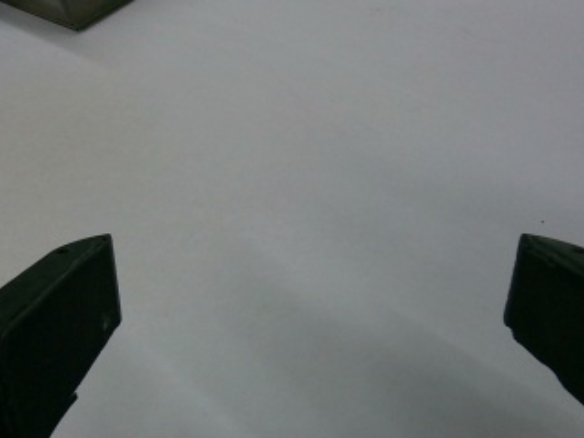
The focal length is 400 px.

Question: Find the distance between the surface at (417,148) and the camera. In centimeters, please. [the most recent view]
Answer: roughly 18.1 centimeters

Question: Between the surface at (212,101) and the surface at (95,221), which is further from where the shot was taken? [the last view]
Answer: the surface at (212,101)

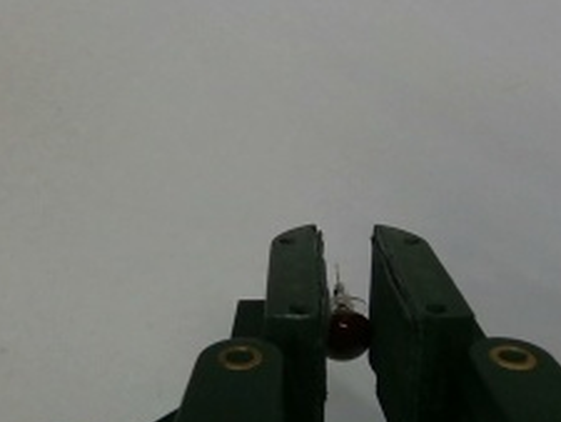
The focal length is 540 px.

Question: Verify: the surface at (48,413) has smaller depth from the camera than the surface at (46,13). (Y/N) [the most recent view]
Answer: Y

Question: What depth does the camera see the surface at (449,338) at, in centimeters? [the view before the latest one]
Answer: roughly 12.9 centimeters

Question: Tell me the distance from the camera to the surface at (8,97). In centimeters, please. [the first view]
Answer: roughly 23.8 centimeters

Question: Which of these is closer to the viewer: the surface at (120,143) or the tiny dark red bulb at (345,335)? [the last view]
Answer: the tiny dark red bulb at (345,335)

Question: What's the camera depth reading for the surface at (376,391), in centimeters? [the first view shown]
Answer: roughly 12.1 centimeters

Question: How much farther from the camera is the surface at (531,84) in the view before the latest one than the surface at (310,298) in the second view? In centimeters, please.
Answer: 12.3 centimeters

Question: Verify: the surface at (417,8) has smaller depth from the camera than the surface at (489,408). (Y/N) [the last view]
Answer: N

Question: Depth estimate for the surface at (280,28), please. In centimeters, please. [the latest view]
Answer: roughly 20.7 centimeters

